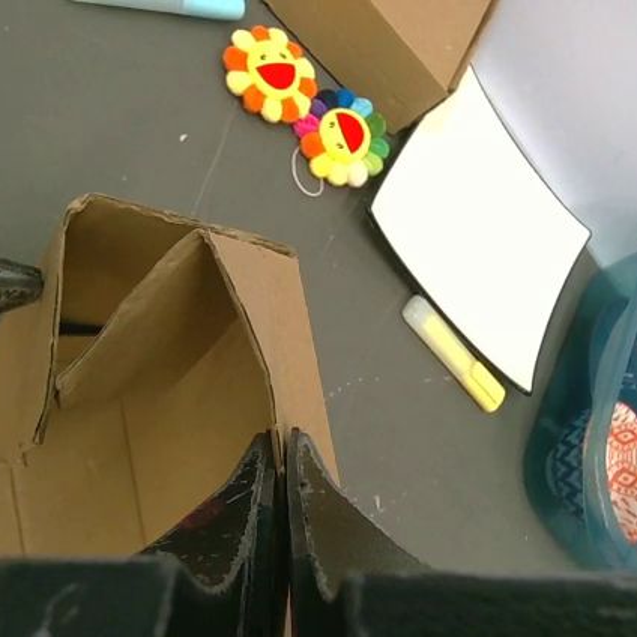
Q1. Measuring horizontal pixel position from the image's left edge, is the orange flower toy at (271, 74) farther from that edge than the yellow marker at (481, 383)?
A1. no

Q2. If you widened the canvas to add room next to the orange flower toy at (271, 74) on the side away from the yellow marker at (481, 383), which edge would you extend, left or right?
A2. left

